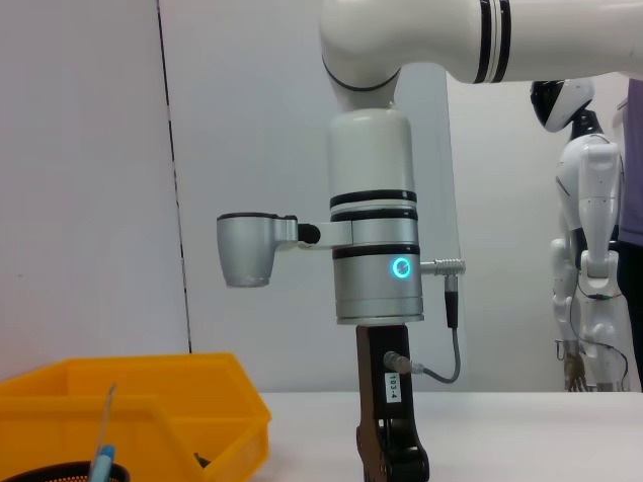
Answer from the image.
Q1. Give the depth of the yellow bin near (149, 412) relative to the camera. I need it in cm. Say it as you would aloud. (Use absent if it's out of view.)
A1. Forty-five centimetres

